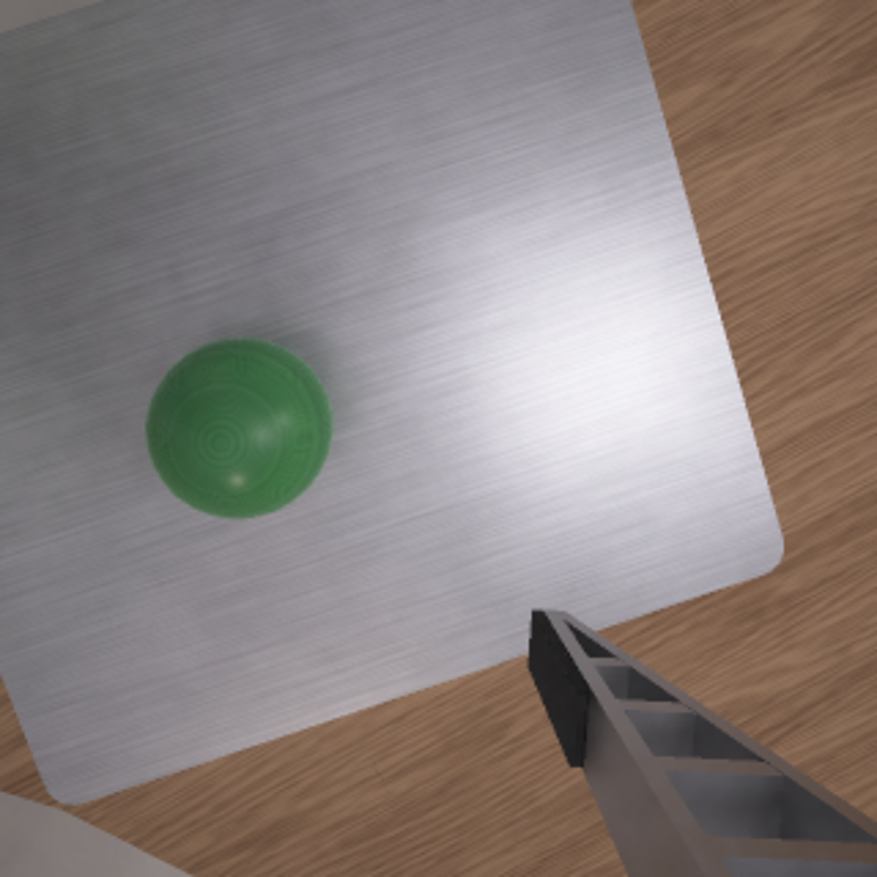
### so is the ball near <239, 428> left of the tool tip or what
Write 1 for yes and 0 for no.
1

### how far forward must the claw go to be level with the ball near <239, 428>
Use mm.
115

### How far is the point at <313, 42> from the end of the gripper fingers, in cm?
25.9

